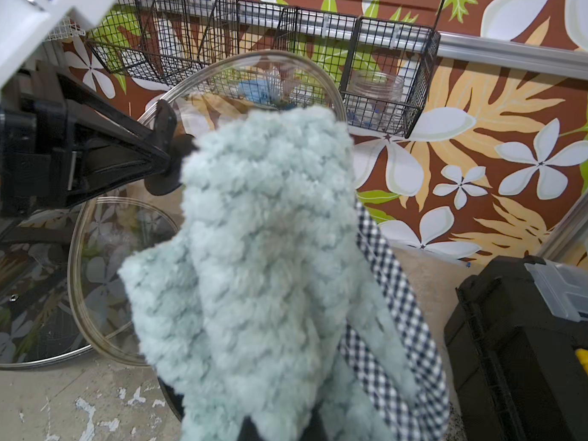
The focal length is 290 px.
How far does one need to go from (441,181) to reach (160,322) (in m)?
0.651

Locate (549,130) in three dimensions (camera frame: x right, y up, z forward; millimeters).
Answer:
(445, 146, 525)

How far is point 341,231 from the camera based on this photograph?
74 millimetres

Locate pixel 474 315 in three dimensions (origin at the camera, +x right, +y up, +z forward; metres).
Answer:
(0.251, -0.123, 0.416)

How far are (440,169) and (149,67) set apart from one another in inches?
26.73

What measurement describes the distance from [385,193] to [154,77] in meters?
0.598

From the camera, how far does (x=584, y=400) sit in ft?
0.907

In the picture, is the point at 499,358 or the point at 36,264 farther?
the point at 36,264

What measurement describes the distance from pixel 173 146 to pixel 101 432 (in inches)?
13.71

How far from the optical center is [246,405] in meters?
0.065

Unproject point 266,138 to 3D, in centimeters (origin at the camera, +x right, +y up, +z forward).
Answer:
(-0.6, 1.8, 6.6)

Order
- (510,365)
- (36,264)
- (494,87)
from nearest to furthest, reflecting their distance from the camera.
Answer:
(510,365) < (36,264) < (494,87)

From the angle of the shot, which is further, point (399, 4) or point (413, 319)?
point (399, 4)

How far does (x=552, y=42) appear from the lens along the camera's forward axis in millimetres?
459

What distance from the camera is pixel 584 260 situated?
572 mm

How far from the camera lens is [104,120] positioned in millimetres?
182

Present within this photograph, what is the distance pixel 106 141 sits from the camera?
0.180m

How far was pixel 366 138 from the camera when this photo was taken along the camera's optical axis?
613 millimetres

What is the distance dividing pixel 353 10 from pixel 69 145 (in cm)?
50.2

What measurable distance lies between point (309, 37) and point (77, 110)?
47.2cm

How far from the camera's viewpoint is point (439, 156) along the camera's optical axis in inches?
23.47

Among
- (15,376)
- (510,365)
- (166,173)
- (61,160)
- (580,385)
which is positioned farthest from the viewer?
(15,376)

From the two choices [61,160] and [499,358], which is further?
[499,358]
